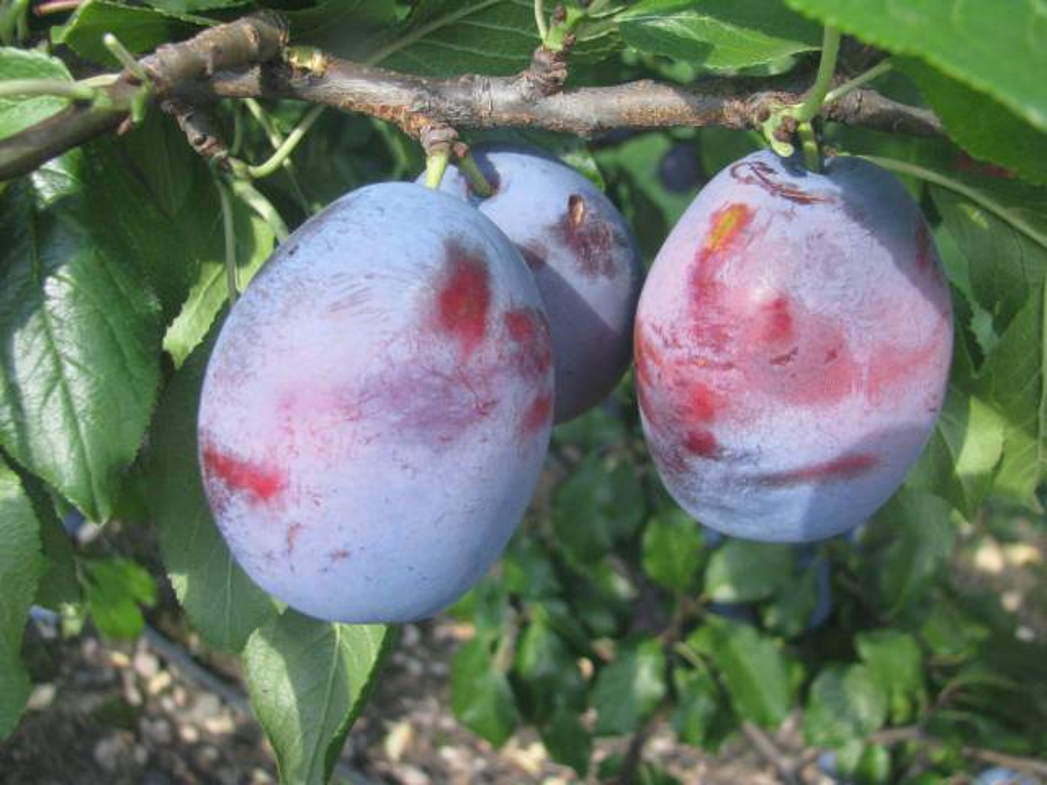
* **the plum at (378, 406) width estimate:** 41 mm.
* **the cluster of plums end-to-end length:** 94 mm.
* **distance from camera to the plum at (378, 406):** 201 mm.
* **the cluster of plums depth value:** 216 mm.
